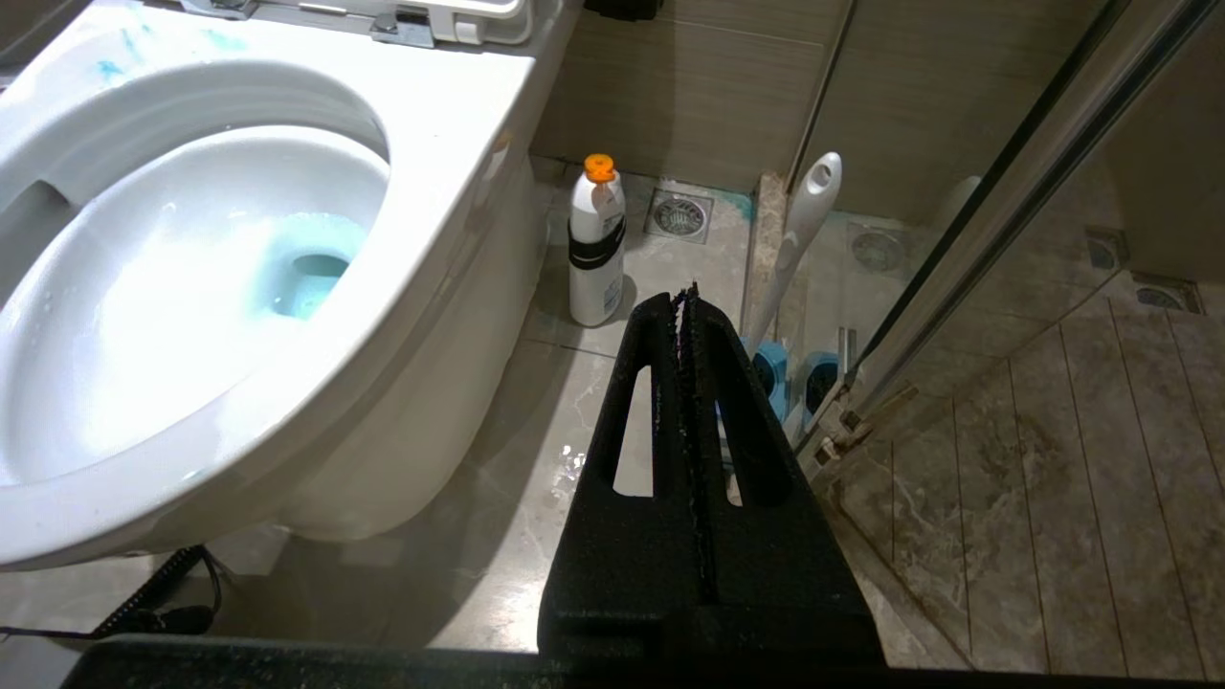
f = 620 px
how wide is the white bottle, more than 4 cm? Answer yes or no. Yes.
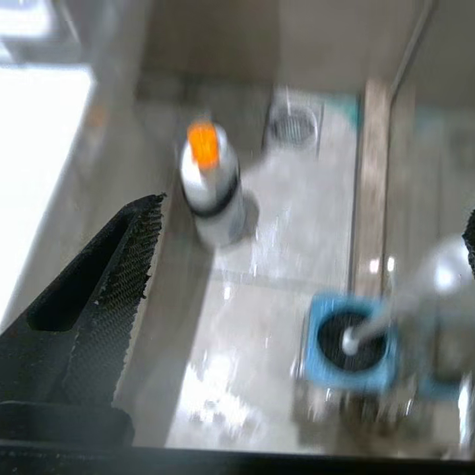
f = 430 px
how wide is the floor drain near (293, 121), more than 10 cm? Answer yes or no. No.
